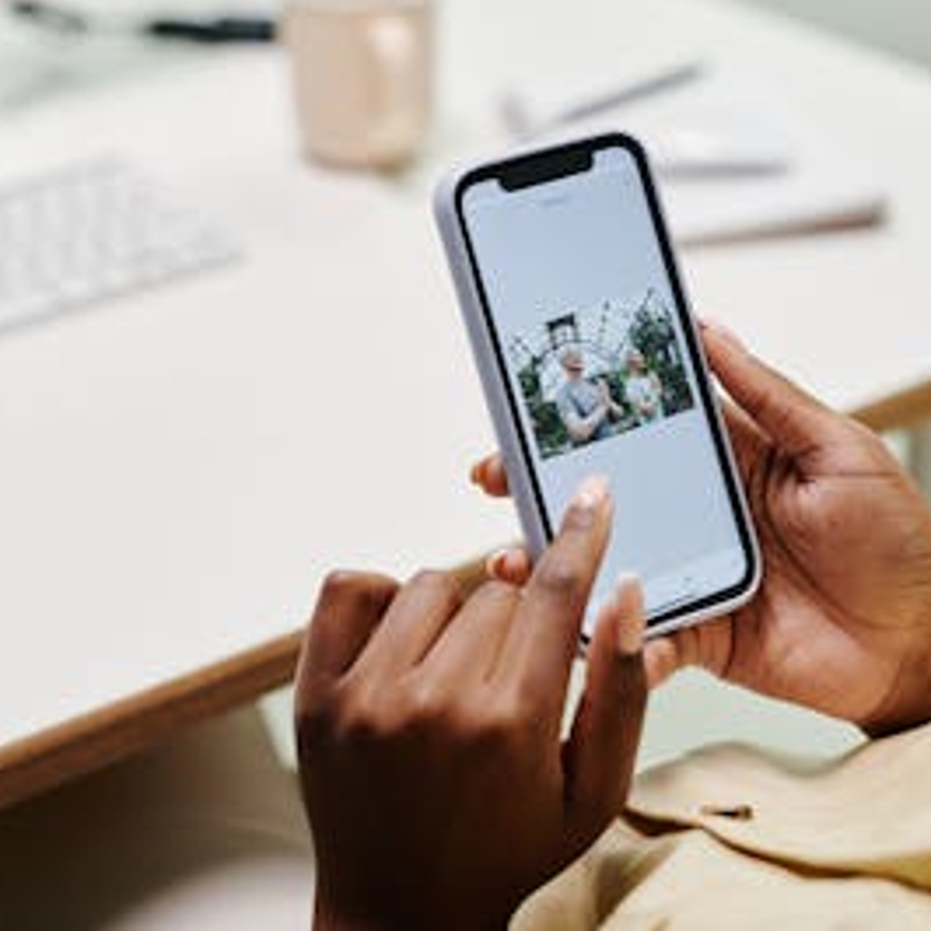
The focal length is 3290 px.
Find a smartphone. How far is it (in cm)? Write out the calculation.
Location: (600, 369)
Opposite edges: (516, 155), (698, 617)
Size in pixels = sqrt((698 - 516)^2 + (617 - 155)^2) = 497 px
Actual size ≈ 15.2 cm
Depth = focal length * actual size / size in pixels = 3290 * 15.2 / 497 = 100.6 cm
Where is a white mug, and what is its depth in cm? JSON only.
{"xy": [362, 61], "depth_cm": 132.1}
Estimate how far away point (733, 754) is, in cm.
103.7
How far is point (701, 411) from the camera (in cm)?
102.2
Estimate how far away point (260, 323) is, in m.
1.208
